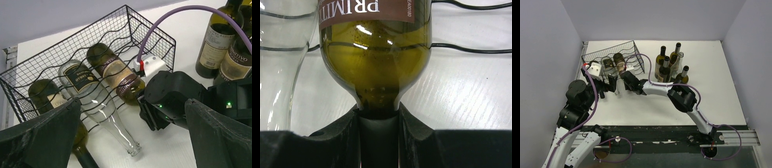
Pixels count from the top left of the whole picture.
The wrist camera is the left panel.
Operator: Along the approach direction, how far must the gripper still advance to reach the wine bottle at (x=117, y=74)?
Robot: Approximately 9.3 inches
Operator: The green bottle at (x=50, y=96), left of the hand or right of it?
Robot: Left
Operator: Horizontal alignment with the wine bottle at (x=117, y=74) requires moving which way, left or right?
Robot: Left
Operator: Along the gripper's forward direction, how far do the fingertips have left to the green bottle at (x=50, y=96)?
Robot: Approximately 7.0 inches
